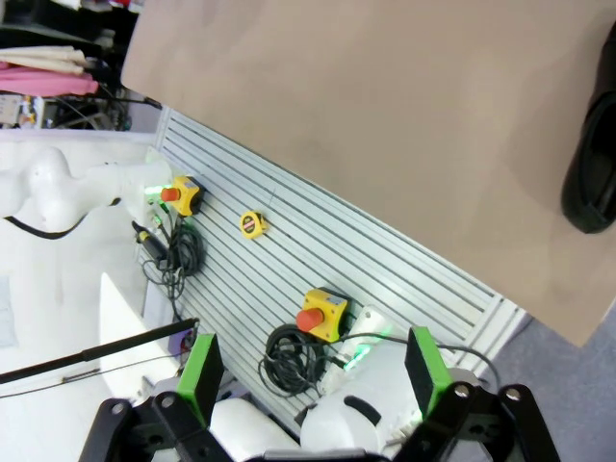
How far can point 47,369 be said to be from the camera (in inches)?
18.55

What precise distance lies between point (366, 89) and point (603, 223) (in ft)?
1.115

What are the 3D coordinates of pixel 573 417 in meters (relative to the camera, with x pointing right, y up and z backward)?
(1.068, -0.715, -0.980)

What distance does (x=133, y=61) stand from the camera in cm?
80.8

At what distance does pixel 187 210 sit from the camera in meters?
0.861

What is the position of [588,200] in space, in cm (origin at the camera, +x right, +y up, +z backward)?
(24.1, 3.3, -23.0)

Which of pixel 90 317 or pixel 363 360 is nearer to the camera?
pixel 363 360

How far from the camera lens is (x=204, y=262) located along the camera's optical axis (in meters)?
0.916

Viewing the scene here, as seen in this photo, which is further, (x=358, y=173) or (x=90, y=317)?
(x=90, y=317)

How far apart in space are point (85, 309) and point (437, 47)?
8.336 feet

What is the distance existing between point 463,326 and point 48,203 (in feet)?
2.928

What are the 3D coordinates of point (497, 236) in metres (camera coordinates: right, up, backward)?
(0.222, 0.004, -0.371)

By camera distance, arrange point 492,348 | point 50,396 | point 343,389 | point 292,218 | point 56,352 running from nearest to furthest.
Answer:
point 343,389
point 492,348
point 292,218
point 50,396
point 56,352

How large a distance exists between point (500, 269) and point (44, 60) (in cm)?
192.2

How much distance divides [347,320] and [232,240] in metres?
0.350

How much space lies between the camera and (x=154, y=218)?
92.5 cm

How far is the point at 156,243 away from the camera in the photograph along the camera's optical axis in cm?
101.2

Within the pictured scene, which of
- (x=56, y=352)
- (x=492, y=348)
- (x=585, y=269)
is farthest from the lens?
(x=56, y=352)

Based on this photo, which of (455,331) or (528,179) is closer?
(528,179)

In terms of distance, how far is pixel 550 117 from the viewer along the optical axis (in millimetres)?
312

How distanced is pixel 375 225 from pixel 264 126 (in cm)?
25.8

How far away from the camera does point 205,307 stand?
942 mm

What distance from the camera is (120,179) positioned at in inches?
32.31
